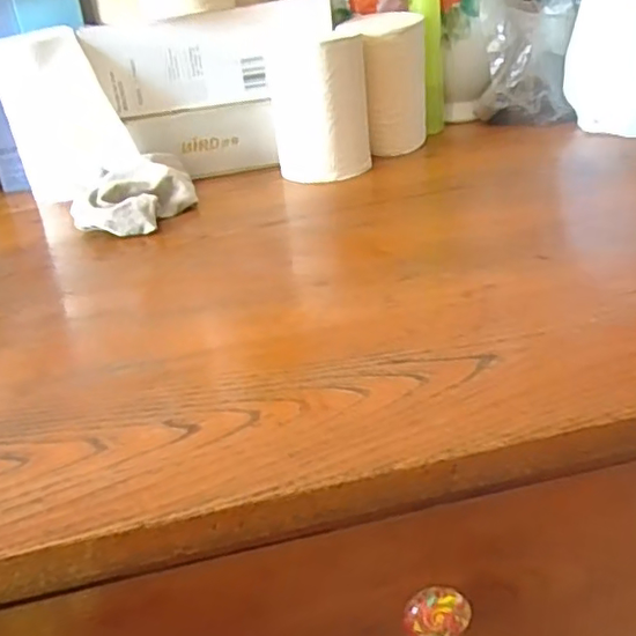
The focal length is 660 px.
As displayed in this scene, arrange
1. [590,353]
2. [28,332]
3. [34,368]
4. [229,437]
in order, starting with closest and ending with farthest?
[229,437] < [590,353] < [34,368] < [28,332]

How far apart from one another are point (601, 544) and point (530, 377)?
0.111 metres

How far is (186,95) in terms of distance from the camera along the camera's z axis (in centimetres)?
68.1

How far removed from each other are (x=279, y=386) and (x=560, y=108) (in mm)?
558

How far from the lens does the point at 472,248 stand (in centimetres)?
46.6

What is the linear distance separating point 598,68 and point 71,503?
0.663 metres

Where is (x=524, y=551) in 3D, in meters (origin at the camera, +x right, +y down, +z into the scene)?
(0.105, 0.119, 0.335)

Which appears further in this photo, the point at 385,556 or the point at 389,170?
the point at 389,170

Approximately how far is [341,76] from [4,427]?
43.2 centimetres

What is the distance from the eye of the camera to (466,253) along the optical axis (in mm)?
457

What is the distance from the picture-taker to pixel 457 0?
719 millimetres

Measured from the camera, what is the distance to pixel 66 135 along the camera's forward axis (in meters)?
0.704

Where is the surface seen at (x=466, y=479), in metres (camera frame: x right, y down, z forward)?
(0.062, 0.067, 0.274)

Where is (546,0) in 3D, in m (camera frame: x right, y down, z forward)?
(0.254, -0.352, 0.729)

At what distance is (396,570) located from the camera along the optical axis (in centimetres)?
32.1

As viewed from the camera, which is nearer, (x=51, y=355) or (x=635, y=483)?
(x=635, y=483)

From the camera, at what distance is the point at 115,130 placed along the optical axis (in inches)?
28.85

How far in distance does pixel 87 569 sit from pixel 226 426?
82 millimetres

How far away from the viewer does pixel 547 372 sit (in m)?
0.311

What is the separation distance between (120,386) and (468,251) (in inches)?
10.01

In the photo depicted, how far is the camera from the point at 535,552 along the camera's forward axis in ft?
1.113

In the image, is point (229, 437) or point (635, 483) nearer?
point (229, 437)

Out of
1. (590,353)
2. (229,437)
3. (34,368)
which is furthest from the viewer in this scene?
(34,368)
